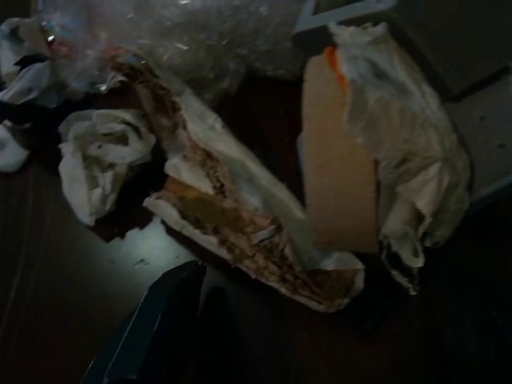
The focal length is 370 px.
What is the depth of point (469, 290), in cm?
8.3
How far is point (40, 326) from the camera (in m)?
0.117
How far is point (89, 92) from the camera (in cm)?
16.1
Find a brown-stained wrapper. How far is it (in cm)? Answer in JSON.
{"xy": [247, 239], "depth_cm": 10.7}
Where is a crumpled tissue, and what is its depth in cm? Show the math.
Pixel: (100, 161)
Edges: (107, 110), (107, 214)
Size in the image = 214 - 110 = 104 px
Physical size ≈ 3.8 cm
Depth = focal length · physical size / size in the image = 370 · 3.8 / 104 = 13.5 cm
